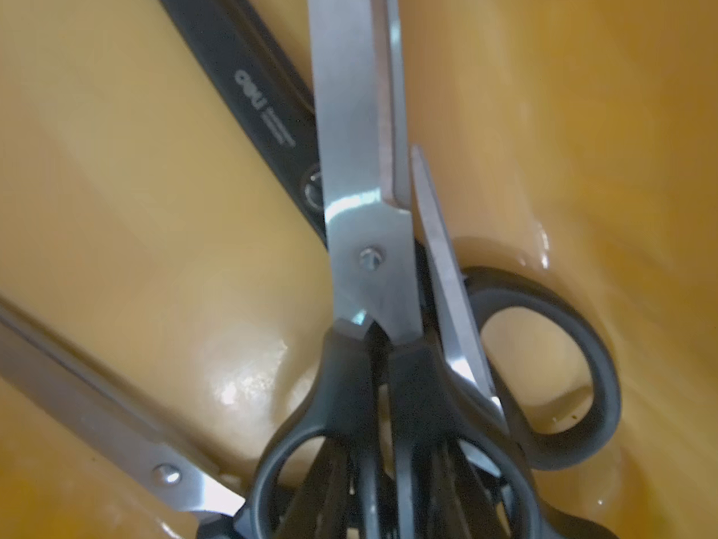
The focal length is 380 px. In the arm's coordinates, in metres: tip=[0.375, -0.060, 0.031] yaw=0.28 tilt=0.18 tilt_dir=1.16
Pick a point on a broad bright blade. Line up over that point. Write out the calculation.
Broad bright blade: pixel (11, 344)
Spot straight below the gripper: (394, 440)
Offset right in the image ≈ -0.086 m
Offset up in the image ≈ 0.025 m
Image right, in the arm's axes = (cos(yaw), sin(yaw)) = (cos(0.28), sin(0.28)) = (0.961, 0.276)
Image up, in the arm's axes = (-sin(yaw), cos(yaw)) = (-0.276, 0.961)
Move = offset right · image right + offset up · image up = -0.086 · (0.961, 0.276) + 0.025 · (-0.276, 0.961) = (-0.090, 0.000) m
Target = tip + move = (0.375, -0.060) + (-0.090, 0.000) = (0.285, -0.060) m
Distance to move = √((-0.090)² + 0.000²) = 0.090 m
Lined up before the move (within 0.02 m)? 0.090 ≥ 0.02, so no
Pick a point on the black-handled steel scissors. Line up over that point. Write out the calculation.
Black-handled steel scissors: pixel (258, 83)
Spot straight below the gripper: (394, 440)
Offset right in the image ≈ -0.025 m
Offset up in the image ≈ 0.078 m
Image right, in the arm's axes = (cos(yaw), sin(yaw)) = (cos(0.28), sin(0.28)) = (0.961, 0.276)
Image up, in the arm's axes = (-sin(yaw), cos(yaw)) = (-0.276, 0.961)
Move = offset right · image right + offset up · image up = -0.025 · (0.961, 0.276) + 0.078 · (-0.276, 0.961) = (-0.046, 0.068) m
Target = tip + move = (0.375, -0.060) + (-0.046, 0.068) = (0.329, 0.008) m
Distance to move = √((-0.046)² + 0.068²) = 0.082 m
Lined up before the move (within 0.02 m)? 0.082 ≥ 0.02, so no
